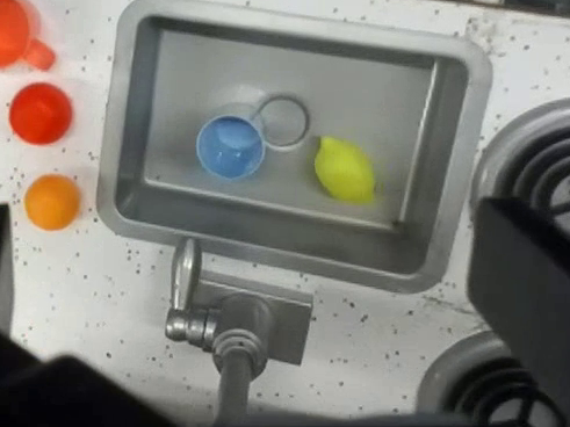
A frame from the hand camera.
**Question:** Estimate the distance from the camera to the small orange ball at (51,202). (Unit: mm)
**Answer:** 603 mm

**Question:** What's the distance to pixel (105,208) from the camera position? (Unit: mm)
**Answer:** 640 mm

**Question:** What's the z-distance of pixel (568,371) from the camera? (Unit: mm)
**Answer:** 145 mm

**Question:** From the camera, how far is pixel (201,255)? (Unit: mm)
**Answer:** 605 mm

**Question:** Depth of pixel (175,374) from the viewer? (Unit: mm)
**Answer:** 683 mm

